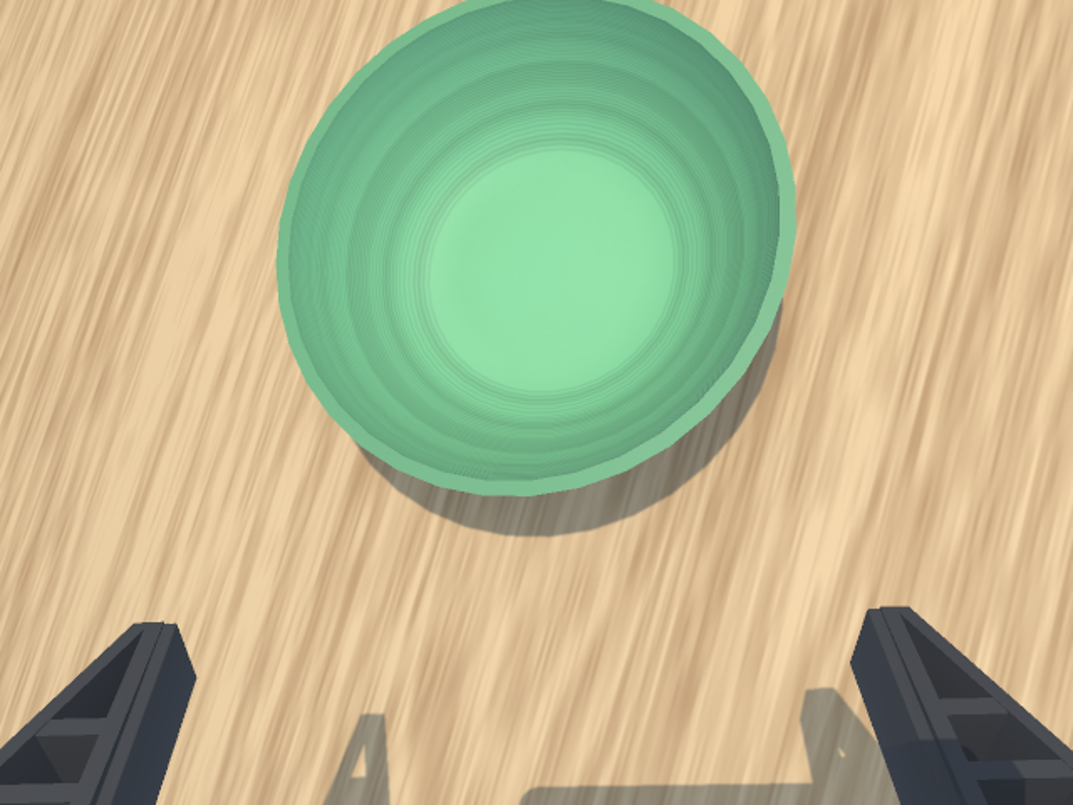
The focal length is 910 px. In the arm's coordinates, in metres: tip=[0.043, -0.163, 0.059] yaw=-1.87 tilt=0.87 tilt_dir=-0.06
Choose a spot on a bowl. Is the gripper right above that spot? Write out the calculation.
Bowl: at (535, 242)
Going straight down, the gripper lands at: (627, 614)
Gap right in the image ≈ -0.018 m
Gap up in the image ≈ 0.085 m
Image right, in the arm's axes = (cos(yaw), sin(yaw)) = (cos(-1.87), sin(-1.87)) = (-0.295, -0.956)
Image up, in the arm's axes = (-sin(yaw), cos(yaw)) = (0.956, -0.295)
Move = gap right × image right + gap up × image up = -0.018 × (-0.295, -0.956) + 0.085 × (0.956, -0.295) = (0.087, -0.008) m
Target = tip + move = (0.043, -0.163) + (0.087, -0.008) = (0.130, -0.171) m
Distance to move = √(0.087² + (-0.008)²) = 0.087 m
Lined up (within 0.02 m)? 0.087 ≥ 0.02, so no
